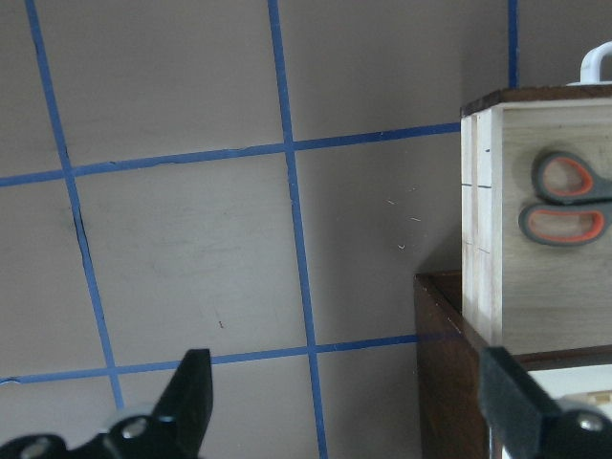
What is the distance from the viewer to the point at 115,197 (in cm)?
48.1

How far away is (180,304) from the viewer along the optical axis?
1.644 feet

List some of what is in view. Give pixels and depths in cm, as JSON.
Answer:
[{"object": "dark brown cabinet", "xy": [446, 372], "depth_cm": 41.6}]

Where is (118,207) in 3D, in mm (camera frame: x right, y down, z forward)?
(-210, -23, 483)

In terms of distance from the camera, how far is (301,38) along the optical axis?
462 mm

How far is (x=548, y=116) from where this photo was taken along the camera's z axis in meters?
0.351

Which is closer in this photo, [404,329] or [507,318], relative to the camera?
[507,318]

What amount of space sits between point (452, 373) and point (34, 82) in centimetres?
50.4

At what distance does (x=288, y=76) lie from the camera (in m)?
0.467

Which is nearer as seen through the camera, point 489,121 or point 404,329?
point 489,121

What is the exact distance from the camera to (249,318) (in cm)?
50.6

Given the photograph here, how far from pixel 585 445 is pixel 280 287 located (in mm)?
422

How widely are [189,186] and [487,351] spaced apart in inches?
15.86

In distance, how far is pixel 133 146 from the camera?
0.472 metres

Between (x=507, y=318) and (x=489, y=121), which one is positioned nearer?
(x=489, y=121)

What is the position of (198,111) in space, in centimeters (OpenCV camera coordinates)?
(-11.8, -12.4, 46.8)

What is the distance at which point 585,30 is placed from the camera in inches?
18.41

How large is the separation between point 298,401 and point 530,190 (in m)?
0.344
